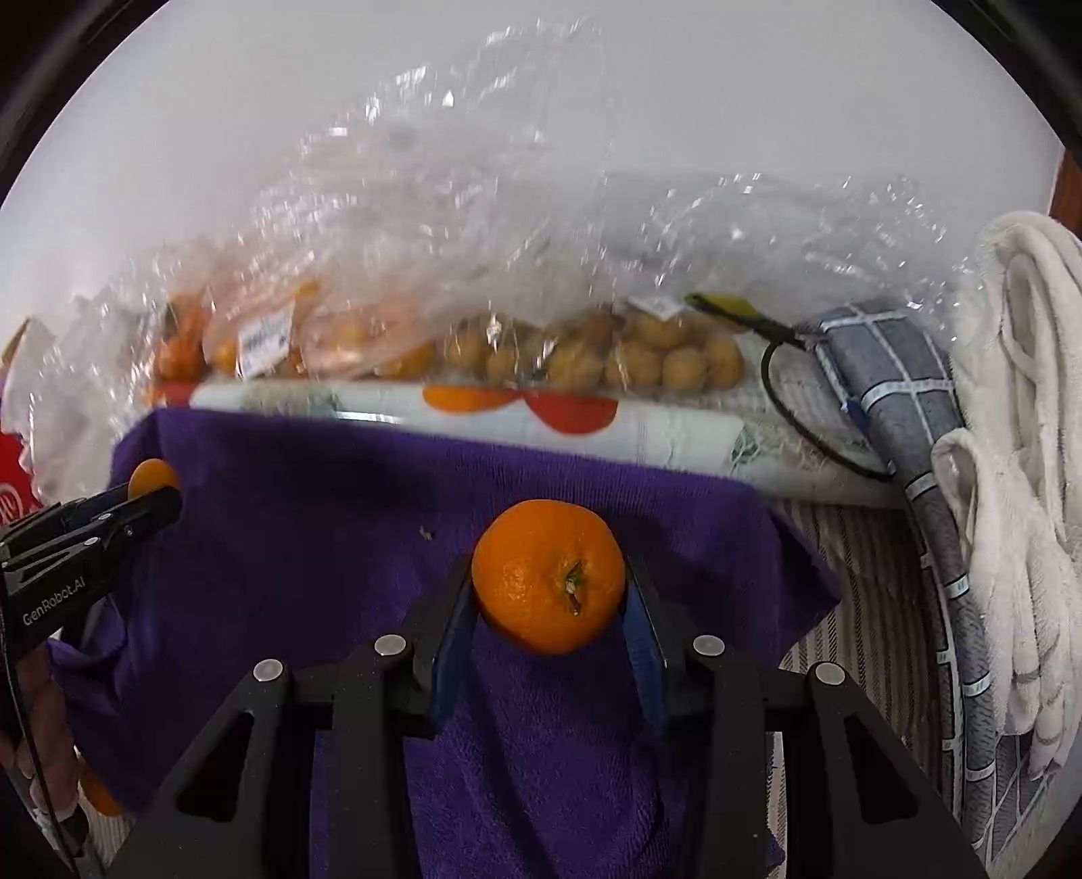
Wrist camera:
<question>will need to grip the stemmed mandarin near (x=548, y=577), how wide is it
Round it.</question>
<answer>roughly 4 centimeters</answer>
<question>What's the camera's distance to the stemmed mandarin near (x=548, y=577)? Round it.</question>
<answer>The camera is 10 centimeters from the stemmed mandarin near (x=548, y=577).</answer>
